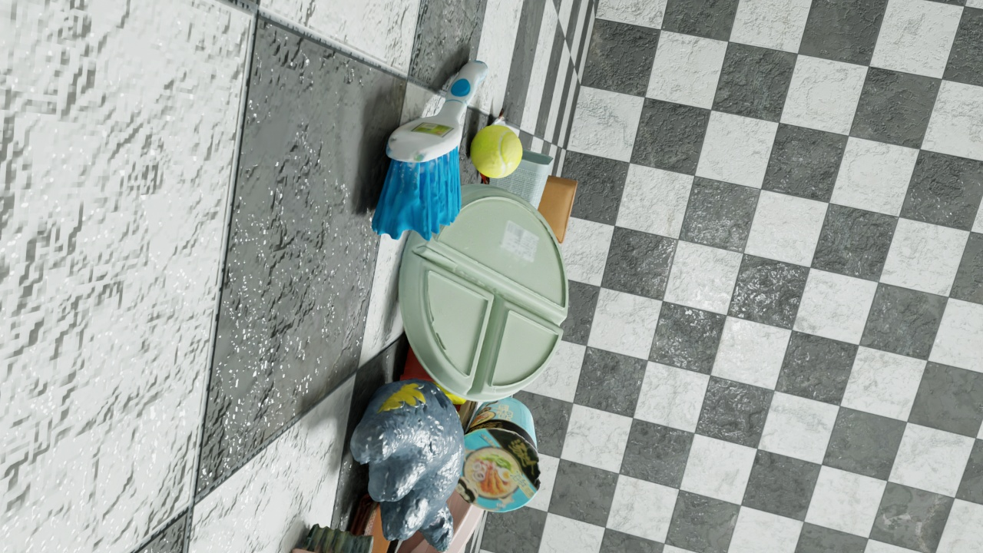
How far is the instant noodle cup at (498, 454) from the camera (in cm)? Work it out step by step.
Edge pixels: (498, 400), (498, 512)
Physical size ≈ 13.8 cm
Size in pixels = 512 - 400 = 112 px
Focal length ≈ 700 px
Depth = focal length * physical size / size in pixels = 700 * 13.8 / 112 = 86.2 cm
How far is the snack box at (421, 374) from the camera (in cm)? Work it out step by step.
Edge pixels: (408, 350), (465, 403)
Physical size ≈ 8.8 cm
Size in pixels = sqrt((465 - 408)^2 + (403 - 350)^2) = 78 px
Depth = focal length * physical size / size in pixels = 700 * 8.8 / 78 = 79.0 cm
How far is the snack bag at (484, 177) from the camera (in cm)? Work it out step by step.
Edge pixels: (501, 108), (483, 183)
Physical size ≈ 10.7 cm
Size in pixels = sqrt((501 - 483)^2 + (183 - 108)^2) = 77 px
Depth = focal length * physical size / size in pixels = 700 * 10.7 / 77 = 97.3 cm
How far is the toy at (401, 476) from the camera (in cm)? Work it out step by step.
Edge pixels: (407, 379), (406, 539)
Physical size ≈ 15.6 cm
Size in pixels = sqrt((407 - 406)^2 + (539 - 379)^2) = 160 px
Depth = focal length * physical size / size in pixels = 700 * 15.6 / 160 = 68.2 cm
